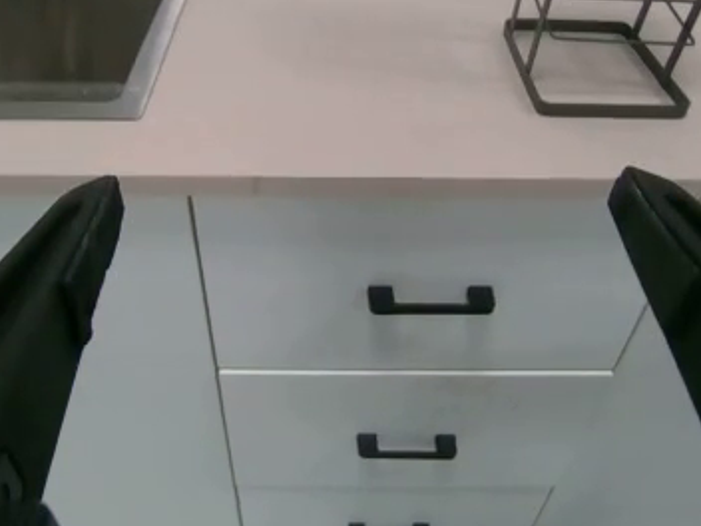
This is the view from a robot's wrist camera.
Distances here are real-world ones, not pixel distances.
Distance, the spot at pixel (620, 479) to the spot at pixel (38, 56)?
Approximately 34.0 inches.
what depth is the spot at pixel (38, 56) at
Estimated at 30.8 inches.
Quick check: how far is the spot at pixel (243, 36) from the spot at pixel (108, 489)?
Roughly 21.3 inches in a straight line.
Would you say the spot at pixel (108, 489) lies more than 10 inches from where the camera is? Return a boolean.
true
